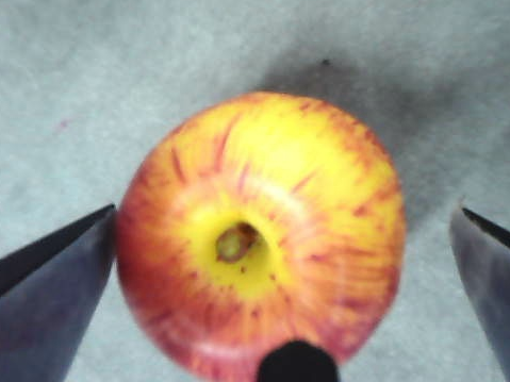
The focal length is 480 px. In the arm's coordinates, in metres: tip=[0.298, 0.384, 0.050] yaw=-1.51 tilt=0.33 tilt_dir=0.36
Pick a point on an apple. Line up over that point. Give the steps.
Apple: pixel (262, 216)
Where the gripper would land: (290, 217)
Error right in the picture: about -0.002 m
Error up in the picture: about 0.009 m
Picture right, in the arm's axes = (cos(yaw), sin(yaw)) = (cos(-1.51), sin(-1.51)) = (0.061, -0.998)
Picture up, in the arm's axes = (-sin(yaw), cos(yaw)) = (0.998, 0.061)
Move = error right * picture right + error up * picture up = -0.002 * (0.061, -0.998) + 0.009 * (0.998, 0.061) = (0.009, 0.003) m
Goal = tip + move = (0.298, 0.384) + (0.009, 0.003) = (0.307, 0.387) m
Distance to move = sqrt(0.009^2 + 0.003^2) = 0.009 m
Lined up to begin with (within 0.02 m)? 0.009 < 0.02, so yes
